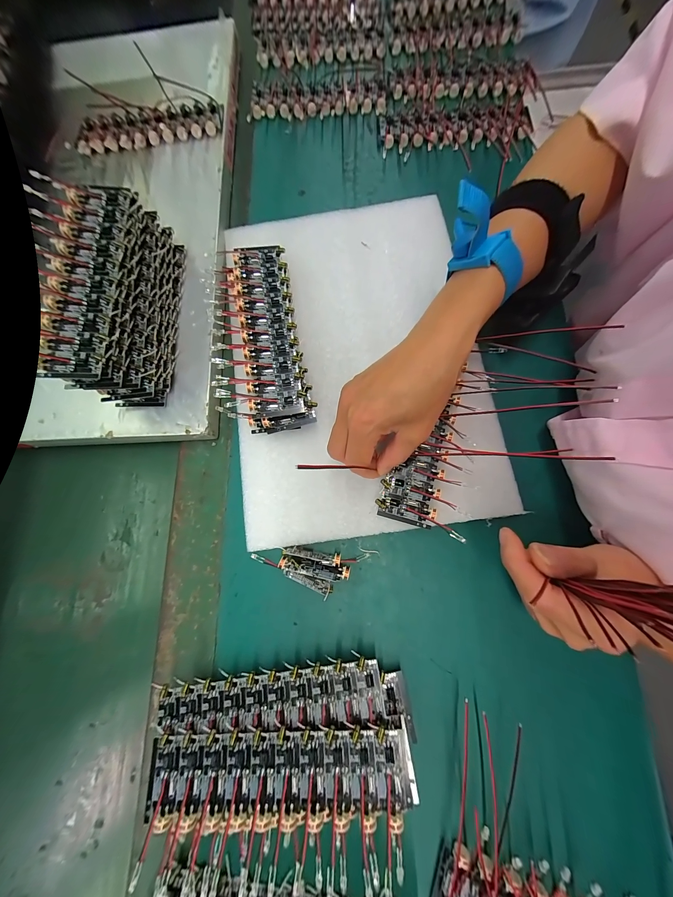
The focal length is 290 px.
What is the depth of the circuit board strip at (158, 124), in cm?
31.5
